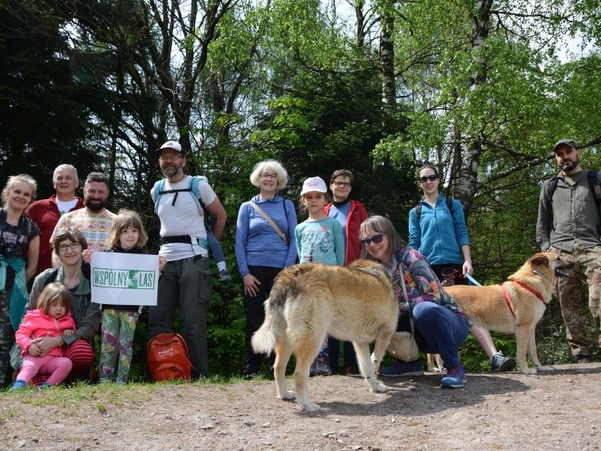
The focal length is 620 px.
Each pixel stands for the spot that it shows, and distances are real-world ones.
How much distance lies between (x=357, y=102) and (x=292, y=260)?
699 cm

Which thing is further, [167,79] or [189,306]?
[167,79]

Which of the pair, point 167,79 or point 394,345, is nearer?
point 394,345

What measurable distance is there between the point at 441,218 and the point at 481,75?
5745 mm

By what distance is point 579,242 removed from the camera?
7.43 metres

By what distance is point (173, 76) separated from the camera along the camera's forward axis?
13.4 meters

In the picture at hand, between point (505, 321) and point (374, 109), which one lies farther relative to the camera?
point (374, 109)

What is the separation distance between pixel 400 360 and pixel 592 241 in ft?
9.58

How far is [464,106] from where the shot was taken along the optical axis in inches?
453

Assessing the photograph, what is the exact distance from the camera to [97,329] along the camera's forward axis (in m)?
6.60

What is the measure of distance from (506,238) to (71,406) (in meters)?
13.7

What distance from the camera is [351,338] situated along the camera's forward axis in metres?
5.40

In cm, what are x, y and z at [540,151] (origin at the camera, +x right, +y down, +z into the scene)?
(470, -145, 1214)

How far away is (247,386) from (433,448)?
243cm

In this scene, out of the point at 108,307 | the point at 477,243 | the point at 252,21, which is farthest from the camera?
the point at 477,243

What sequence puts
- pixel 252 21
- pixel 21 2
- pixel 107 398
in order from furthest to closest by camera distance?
pixel 252 21 > pixel 21 2 > pixel 107 398

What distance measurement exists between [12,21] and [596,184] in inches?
420

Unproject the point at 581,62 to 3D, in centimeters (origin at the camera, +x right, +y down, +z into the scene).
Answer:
(559, -324, 1233)

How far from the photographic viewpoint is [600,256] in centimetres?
730

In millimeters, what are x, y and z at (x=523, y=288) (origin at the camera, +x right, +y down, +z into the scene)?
(2513, 711, 6977)

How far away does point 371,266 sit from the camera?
18.3ft

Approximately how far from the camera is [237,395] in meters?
5.51

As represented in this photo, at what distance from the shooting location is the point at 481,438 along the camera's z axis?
163 inches
